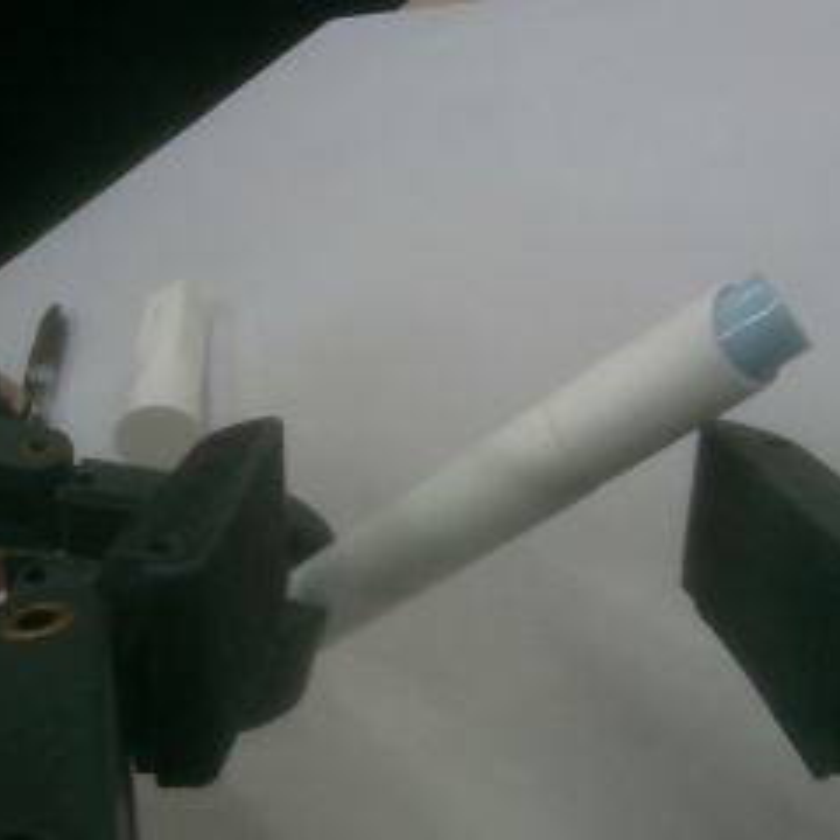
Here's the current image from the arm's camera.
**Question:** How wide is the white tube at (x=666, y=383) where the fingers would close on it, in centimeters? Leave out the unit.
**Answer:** 1.2

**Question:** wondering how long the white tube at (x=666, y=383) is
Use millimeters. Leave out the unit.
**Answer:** 69

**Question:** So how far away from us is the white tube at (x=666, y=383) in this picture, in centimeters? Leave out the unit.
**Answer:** 8.9

